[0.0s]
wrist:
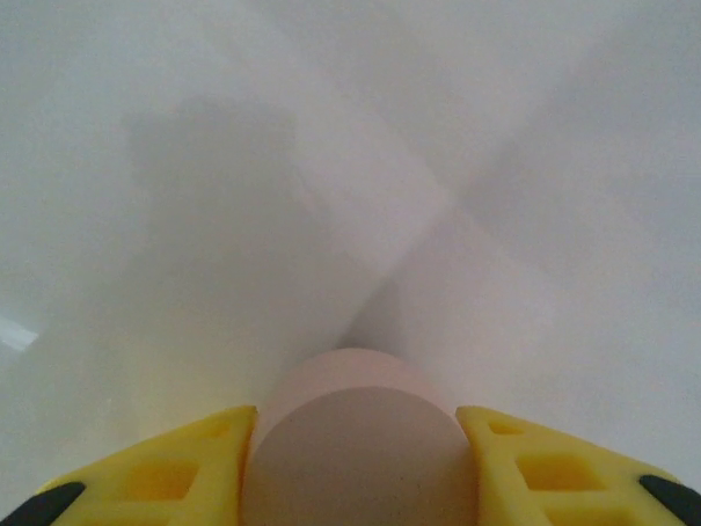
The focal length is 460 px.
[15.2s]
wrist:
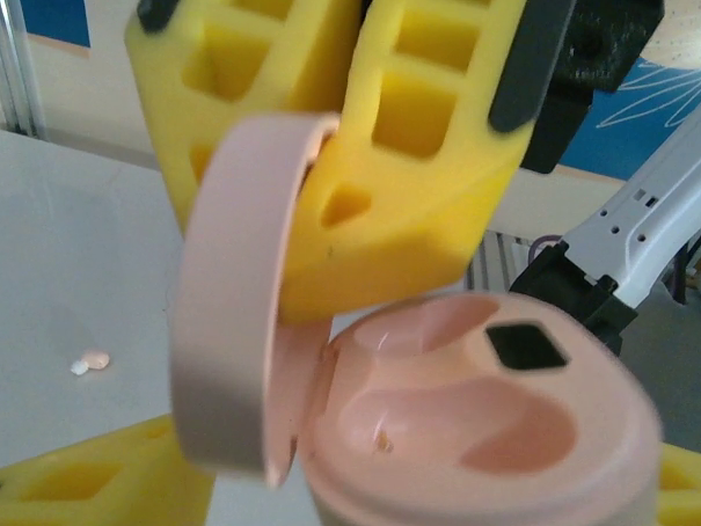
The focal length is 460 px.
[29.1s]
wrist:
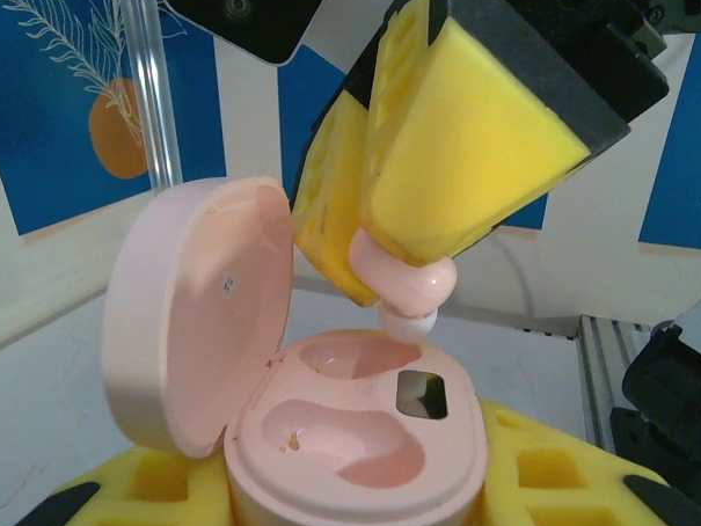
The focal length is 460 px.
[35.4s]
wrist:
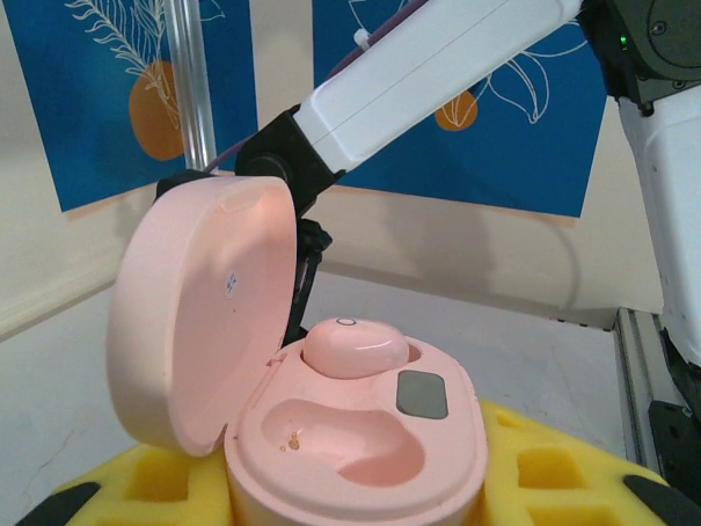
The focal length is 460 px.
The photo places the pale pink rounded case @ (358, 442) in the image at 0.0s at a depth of 3 inches.
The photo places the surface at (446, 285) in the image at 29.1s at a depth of 3 inches.
